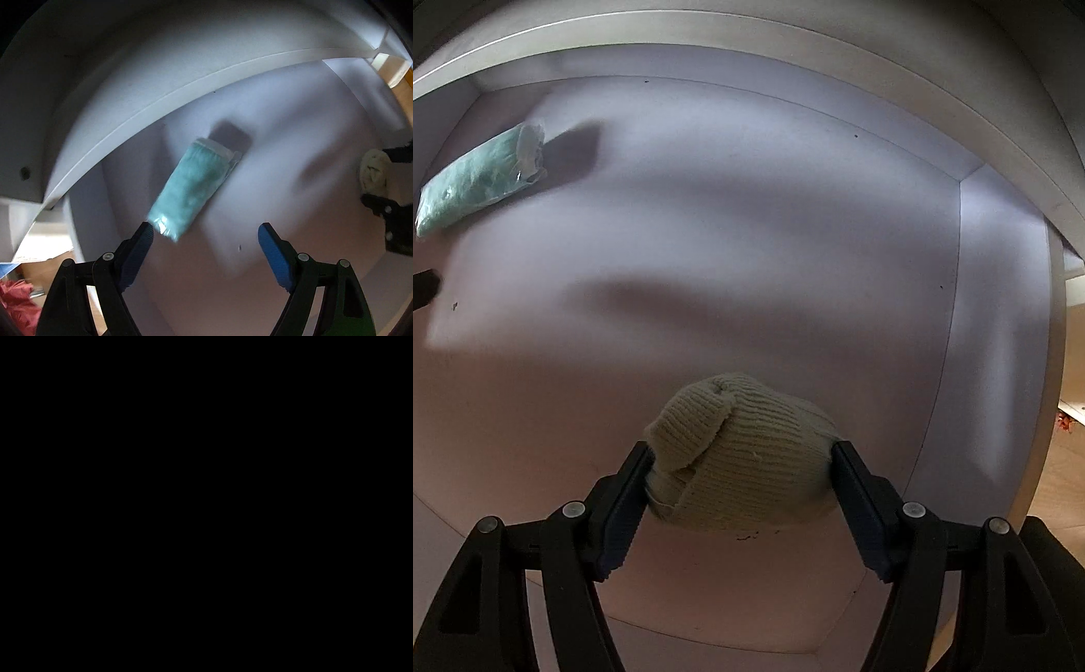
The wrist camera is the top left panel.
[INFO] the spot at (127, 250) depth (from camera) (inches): 2.9
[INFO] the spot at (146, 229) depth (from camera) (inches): 3.9
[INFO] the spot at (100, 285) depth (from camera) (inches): 1.7
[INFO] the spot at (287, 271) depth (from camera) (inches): 2.4
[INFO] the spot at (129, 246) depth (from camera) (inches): 3.1
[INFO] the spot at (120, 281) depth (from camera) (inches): 2.2
